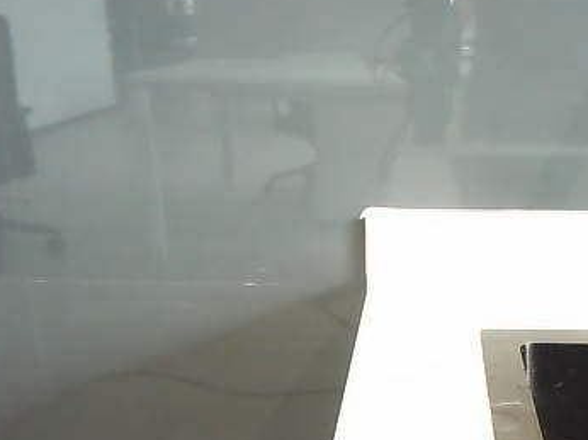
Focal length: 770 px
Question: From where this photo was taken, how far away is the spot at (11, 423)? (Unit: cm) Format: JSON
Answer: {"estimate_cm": 74.8}

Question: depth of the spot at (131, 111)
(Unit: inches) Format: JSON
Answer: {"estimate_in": 25.7}

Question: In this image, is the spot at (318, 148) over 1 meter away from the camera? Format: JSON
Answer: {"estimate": false}

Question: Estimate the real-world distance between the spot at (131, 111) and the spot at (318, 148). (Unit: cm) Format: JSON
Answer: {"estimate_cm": 15.2}

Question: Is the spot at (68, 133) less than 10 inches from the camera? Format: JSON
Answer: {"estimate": false}

